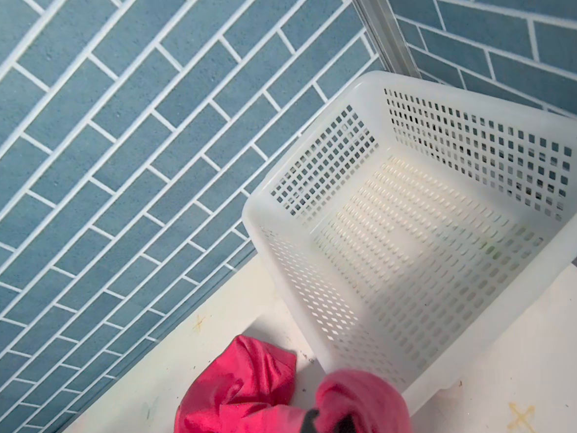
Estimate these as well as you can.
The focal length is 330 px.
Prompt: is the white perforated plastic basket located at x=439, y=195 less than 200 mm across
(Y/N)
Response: N

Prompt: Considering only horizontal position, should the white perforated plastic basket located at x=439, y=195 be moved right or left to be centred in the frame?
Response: Left

